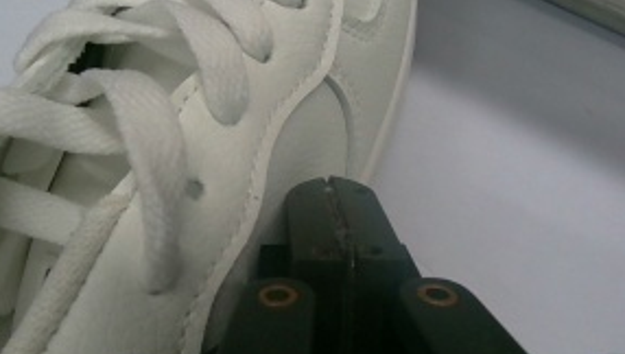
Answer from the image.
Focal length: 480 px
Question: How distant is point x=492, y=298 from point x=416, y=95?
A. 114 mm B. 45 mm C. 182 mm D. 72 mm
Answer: D. 72 mm

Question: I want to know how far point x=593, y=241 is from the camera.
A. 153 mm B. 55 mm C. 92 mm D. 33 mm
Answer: A. 153 mm

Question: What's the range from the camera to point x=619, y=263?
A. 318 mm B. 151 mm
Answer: B. 151 mm

